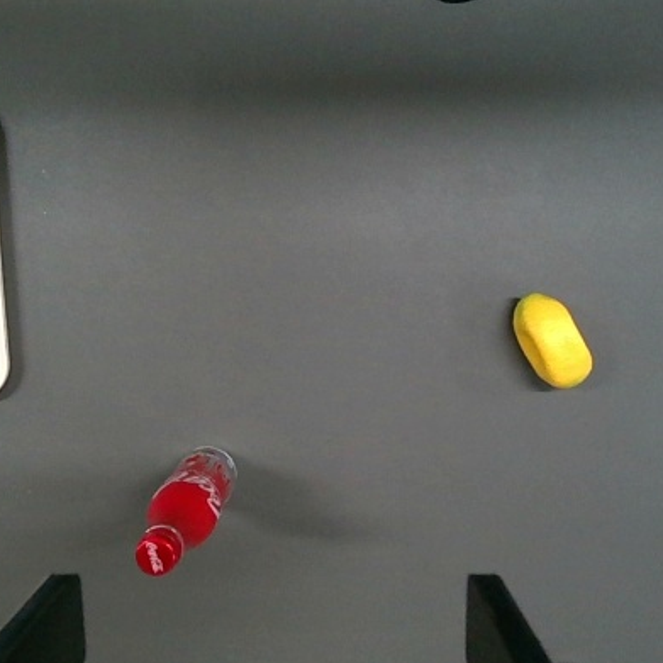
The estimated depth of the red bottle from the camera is 47.5 centimeters.
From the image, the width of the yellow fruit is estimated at 4.5 centimeters.
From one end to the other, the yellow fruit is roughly 8.4 centimeters.
